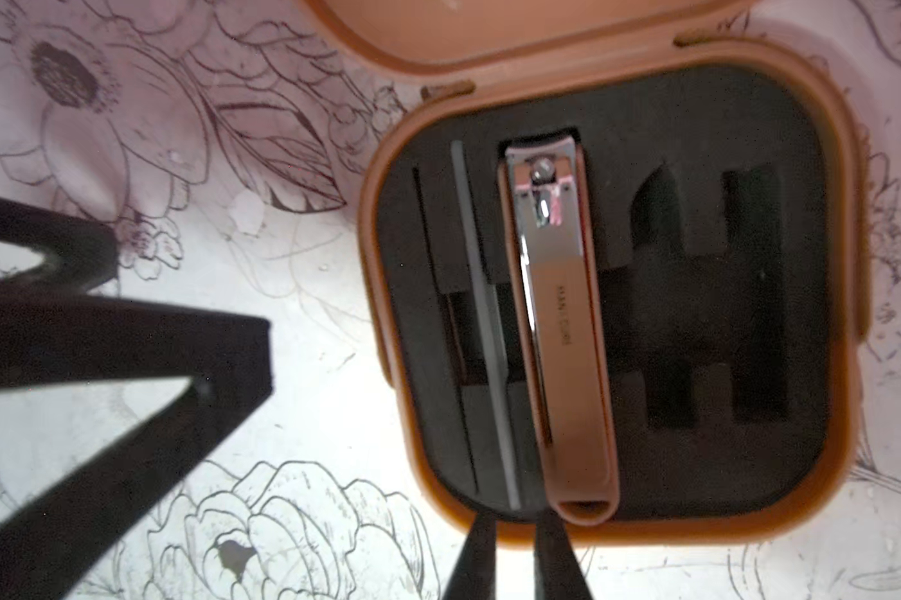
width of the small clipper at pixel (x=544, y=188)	2 centimetres
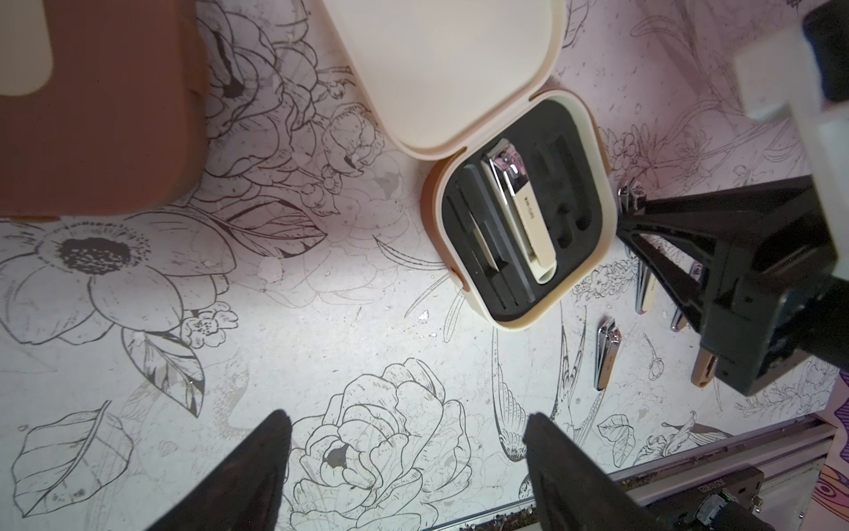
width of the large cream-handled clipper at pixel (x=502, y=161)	2 centimetres
